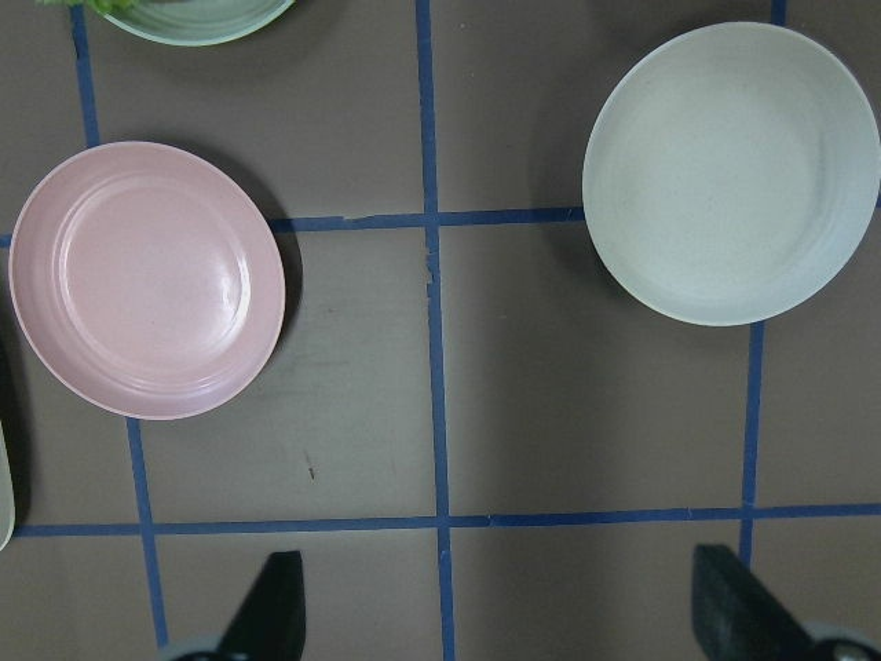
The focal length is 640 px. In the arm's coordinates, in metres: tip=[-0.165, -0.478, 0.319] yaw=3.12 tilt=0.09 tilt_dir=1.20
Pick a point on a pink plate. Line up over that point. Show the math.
Pink plate: at (147, 276)
Spot straight below the gripper: (473, 325)
Error right in the picture ≈ -0.249 m
Error up in the picture ≈ 0.040 m
Picture right, in the arm's axes = (cos(yaw), sin(yaw)) = (cos(3.12), sin(3.12)) = (-1.000, 0.022)
Picture up, in the arm's axes = (-sin(yaw), cos(yaw)) = (-0.022, -1.000)
Move = error right · picture right + error up · picture up = -0.249 · (-1.000, 0.022) + 0.040 · (-0.022, -1.000) = (0.248, -0.045) m
Target = tip + move = (-0.165, -0.478) + (0.248, -0.045) = (0.083, -0.523) m
Length of the move = √(0.248² + (-0.045)²) = 0.252 m
Lined up before moving (within 0.02 m)? 0.252 ≥ 0.02, so no
